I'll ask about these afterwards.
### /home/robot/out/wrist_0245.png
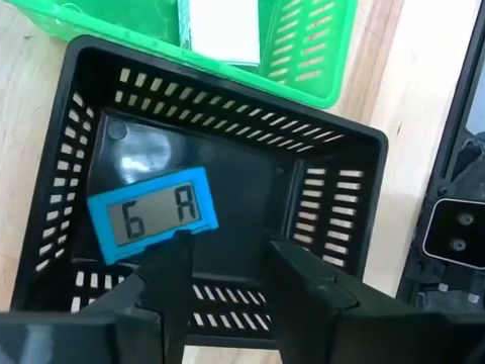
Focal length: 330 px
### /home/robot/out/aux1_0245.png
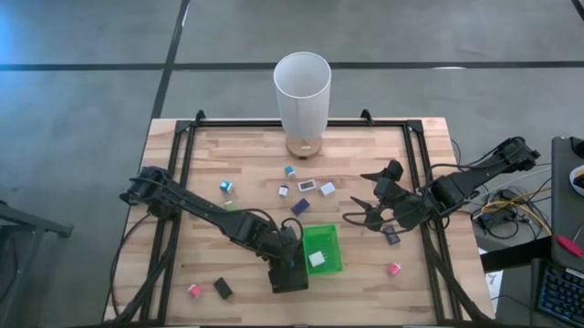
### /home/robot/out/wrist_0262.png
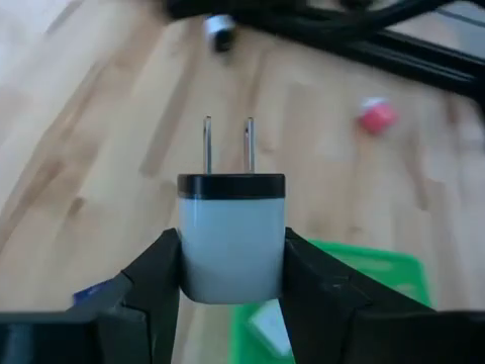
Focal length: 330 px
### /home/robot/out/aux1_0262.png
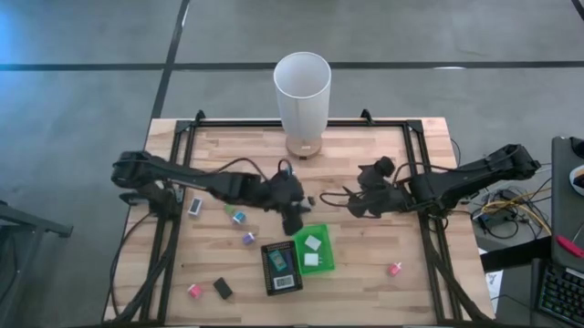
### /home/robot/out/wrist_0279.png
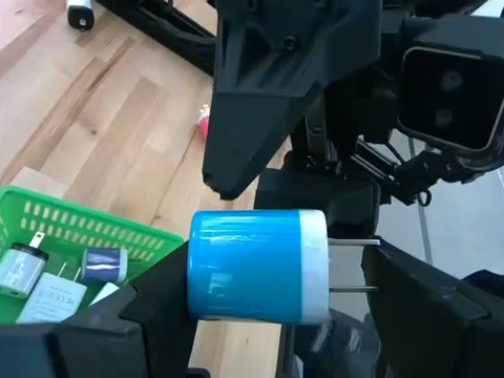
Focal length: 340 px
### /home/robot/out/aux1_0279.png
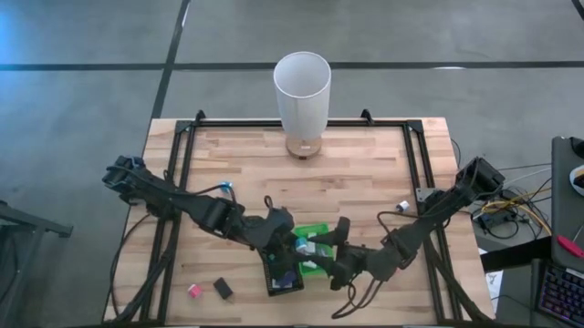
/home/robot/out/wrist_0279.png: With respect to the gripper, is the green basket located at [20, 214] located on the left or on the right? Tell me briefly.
Left, no doubt.
